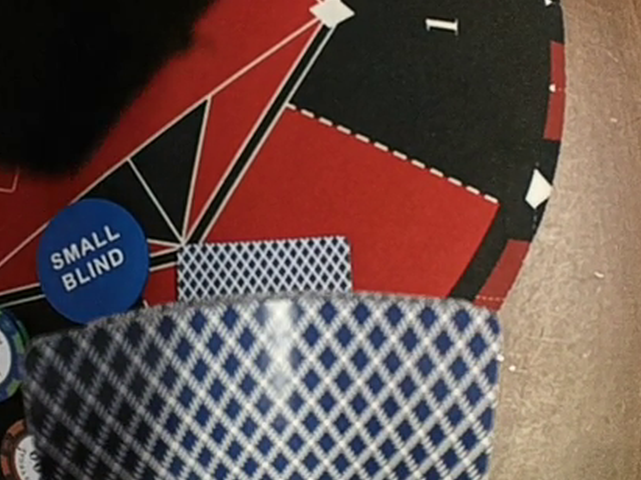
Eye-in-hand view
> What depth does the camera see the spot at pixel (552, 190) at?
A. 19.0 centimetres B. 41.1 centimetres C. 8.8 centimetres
A
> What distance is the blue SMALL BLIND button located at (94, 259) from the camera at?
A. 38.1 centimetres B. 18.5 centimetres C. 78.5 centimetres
B
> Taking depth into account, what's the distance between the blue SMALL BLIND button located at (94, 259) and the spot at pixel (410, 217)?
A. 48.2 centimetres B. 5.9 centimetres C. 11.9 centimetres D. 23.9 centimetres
C
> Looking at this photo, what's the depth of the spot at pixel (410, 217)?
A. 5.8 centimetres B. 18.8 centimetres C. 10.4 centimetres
B
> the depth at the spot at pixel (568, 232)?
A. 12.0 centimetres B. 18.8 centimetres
B
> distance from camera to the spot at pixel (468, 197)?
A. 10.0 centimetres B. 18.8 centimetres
B
